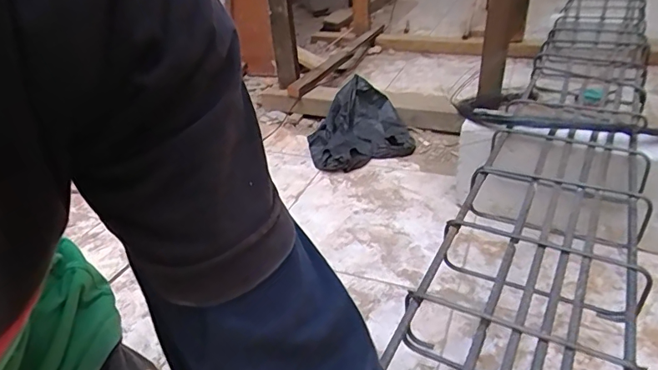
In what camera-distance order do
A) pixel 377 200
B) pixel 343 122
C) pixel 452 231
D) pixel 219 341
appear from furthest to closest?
pixel 343 122
pixel 377 200
pixel 452 231
pixel 219 341

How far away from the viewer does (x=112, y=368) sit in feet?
1.397

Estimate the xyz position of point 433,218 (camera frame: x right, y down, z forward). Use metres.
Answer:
(0.225, 0.073, 1.025)

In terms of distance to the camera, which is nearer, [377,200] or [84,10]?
[84,10]

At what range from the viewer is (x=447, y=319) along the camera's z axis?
0.779 meters

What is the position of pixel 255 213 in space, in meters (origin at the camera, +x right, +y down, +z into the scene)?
(-0.033, 0.013, 0.212)

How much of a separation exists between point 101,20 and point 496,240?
34.78 inches

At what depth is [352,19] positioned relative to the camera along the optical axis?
2309mm

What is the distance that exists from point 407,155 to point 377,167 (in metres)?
0.114

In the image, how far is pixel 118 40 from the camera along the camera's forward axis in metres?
0.173

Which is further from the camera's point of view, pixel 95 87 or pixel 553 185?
pixel 553 185

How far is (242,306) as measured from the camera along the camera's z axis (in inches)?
8.14

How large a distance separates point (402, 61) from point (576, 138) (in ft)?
4.199

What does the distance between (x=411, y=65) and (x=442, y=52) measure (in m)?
0.178

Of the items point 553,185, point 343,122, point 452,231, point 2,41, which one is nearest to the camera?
point 2,41

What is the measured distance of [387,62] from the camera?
2.134m

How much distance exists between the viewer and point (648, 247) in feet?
2.908

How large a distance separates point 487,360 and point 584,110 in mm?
629

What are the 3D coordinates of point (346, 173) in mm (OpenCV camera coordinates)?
(43, -28, 1205)

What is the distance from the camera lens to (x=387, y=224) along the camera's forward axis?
1017 millimetres

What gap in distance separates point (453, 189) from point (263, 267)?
942mm

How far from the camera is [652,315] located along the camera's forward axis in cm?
76.1

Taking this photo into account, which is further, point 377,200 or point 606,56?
point 606,56
